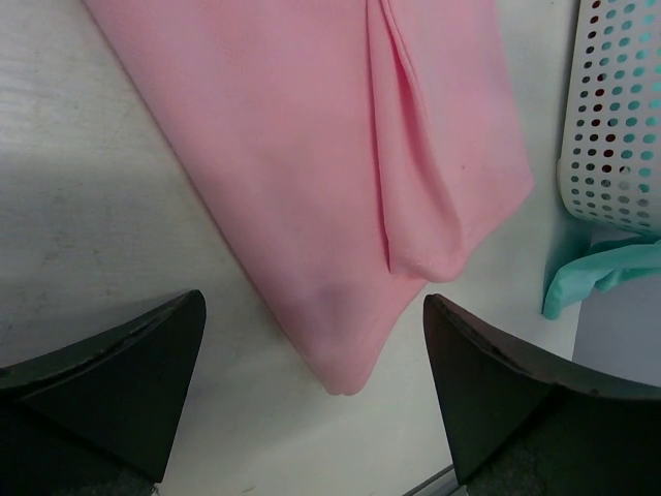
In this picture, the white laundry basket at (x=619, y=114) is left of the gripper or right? For the white laundry basket at (x=619, y=114), it's right.
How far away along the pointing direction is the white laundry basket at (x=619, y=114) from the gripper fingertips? 18.9 centimetres more.
